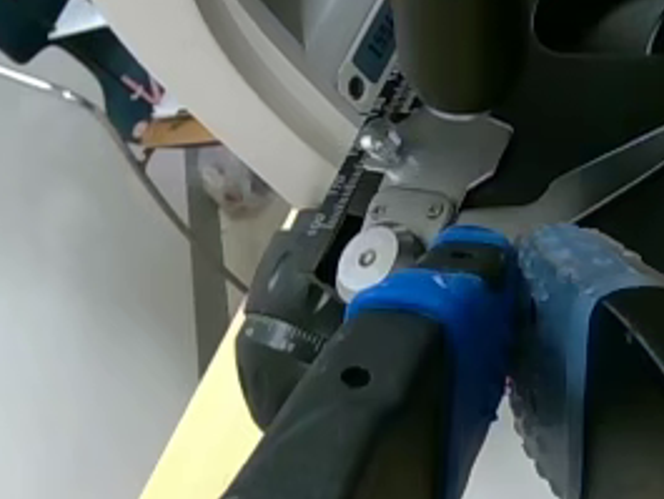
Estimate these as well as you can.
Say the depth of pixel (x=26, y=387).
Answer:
approx. 132.4 cm
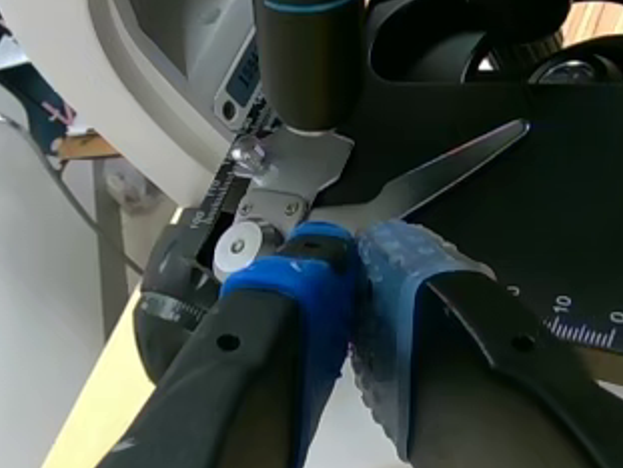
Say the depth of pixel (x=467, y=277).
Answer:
approx. 10.7 cm
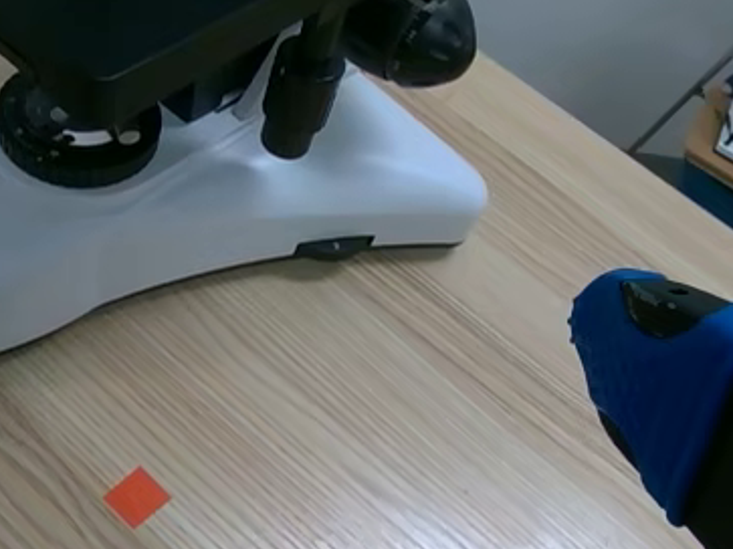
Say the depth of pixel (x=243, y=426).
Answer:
approx. 34.8 cm
